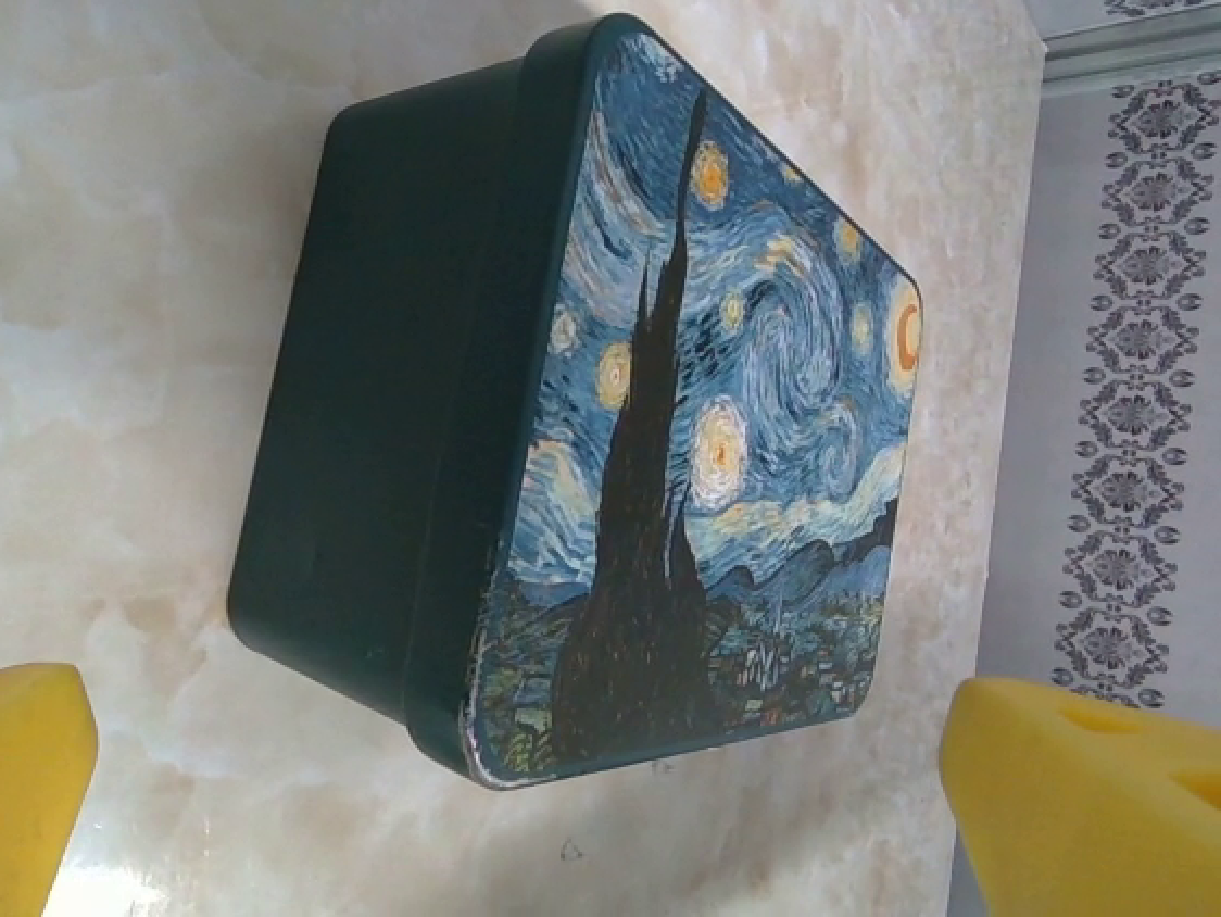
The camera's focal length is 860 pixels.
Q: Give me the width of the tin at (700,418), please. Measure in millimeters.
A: 127 mm
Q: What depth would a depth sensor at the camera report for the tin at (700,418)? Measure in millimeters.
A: 167 mm
